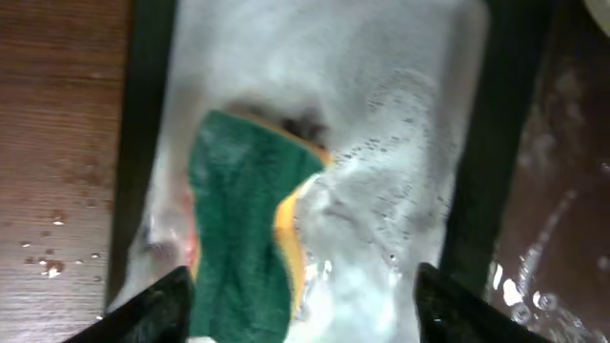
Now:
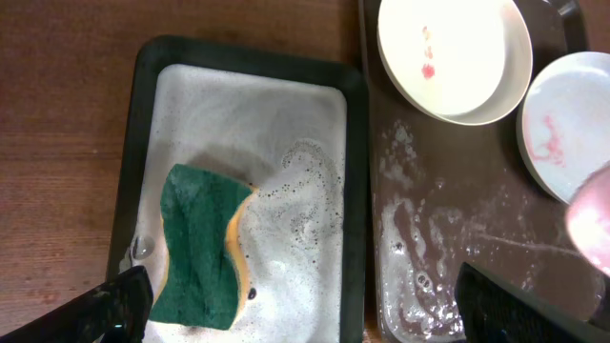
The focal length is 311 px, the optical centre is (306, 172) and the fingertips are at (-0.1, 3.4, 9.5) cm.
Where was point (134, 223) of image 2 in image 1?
[148, 189]
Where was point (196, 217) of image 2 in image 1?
[239, 196]
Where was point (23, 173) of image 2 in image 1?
[3, 102]
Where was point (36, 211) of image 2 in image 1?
[25, 157]
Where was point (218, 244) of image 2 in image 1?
[265, 238]
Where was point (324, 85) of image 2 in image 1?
out of view
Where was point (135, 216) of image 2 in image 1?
[149, 180]
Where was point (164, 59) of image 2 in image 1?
out of view
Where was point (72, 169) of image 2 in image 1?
[67, 100]
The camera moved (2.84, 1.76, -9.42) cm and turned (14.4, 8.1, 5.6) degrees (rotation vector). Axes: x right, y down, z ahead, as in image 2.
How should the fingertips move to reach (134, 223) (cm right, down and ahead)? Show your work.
Same point in image 1: (148, 189)
Lens distortion: small
Without the rotation = (148, 189) rotated by (-14.4, -8.1, -5.6) degrees = (84, 296)
Disparity in y = 296 - 223 = 73 px
Pixels from centre = 296 - 172 = 124 px
Depth = (focal length * move down - pixels from centre * move ahead) / disparity = (311 * 1.76 - 124 * (-9.42)) / 73 = (547.36 - (-1168.08)) / 73 = 1715.44 / 73 = 23.5 cm
Right of the camera = (x - centre x) * depth / focal length = (134 - 306) * 23.5 / 311 = -13.0 cm
Down from the camera = (y - centre y) * depth / focal length = (223 - 172) * 23.5 / 311 = 3.9 cm
From the fingertips = (right, down, depth) - fingertips = (-13.0, 3.9, 23.5) - (-0.1, 3.4, 9.5) = (-12.9, 0.5, 14.0) cm
Between the fingers? no
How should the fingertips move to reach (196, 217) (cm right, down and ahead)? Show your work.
Same point in image 1: (239, 196)
Lens distortion: small
Without the rotation = (239, 196) rotated by (-14.4, -8.1, -5.6) degrees = (193, 290)
Disparity in y = 290 - 217 = 73 px
Pixels from centre = 290 - 172 = 118 px
Depth = (focal length * move down - pixels from centre * move ahead) / disparity = (311 * 1.76 - 118 * (-9.42)) / 73 = (547.36 - (-1111.56)) / 73 = 1658.92 / 73 = 22.7 cm
Right of the camera = (x - centre x) * depth / focal length = (196 - 306) * 22.7 / 311 = -8.0 cm
Down from the camera = (y - centre y) * depth / focal length = (217 - 172) * 22.7 / 311 = 3.3 cm
From the fingertips = (right, down, depth) - fingertips = (-8.0, 3.3, 22.7) - (-0.1, 3.4, 9.5) = (-7.9, -0.1, 13.2) cm
Between the fingers? no
